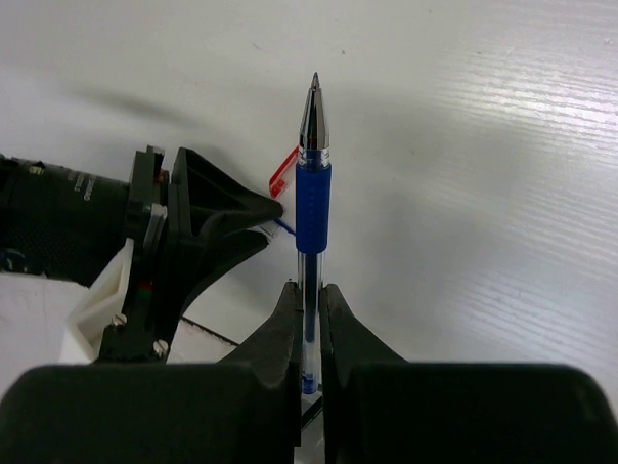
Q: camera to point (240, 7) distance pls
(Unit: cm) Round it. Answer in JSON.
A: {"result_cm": 27}
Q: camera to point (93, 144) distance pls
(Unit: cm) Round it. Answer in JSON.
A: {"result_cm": 37}
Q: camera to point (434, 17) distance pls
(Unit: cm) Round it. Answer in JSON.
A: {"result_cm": 22}
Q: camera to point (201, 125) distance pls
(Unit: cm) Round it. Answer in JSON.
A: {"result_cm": 31}
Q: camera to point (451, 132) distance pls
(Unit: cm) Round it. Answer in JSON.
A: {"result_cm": 23}
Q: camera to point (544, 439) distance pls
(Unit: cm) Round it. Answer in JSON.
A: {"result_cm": 3}
